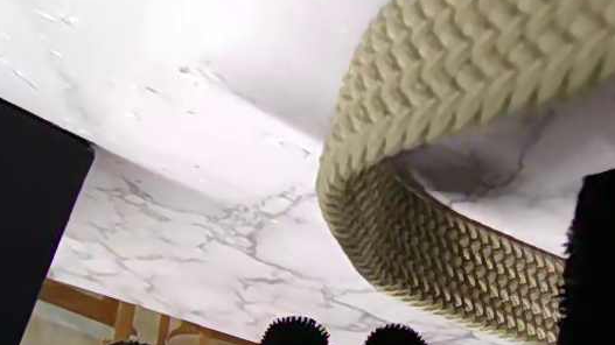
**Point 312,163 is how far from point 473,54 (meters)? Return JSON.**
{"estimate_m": 0.111}

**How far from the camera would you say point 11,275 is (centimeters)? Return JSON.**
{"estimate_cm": 20.1}

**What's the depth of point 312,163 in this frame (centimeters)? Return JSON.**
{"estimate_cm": 18.9}

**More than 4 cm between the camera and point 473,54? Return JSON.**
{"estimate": true}

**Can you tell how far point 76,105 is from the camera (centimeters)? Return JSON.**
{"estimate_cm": 19.7}

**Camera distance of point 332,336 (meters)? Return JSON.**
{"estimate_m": 0.444}

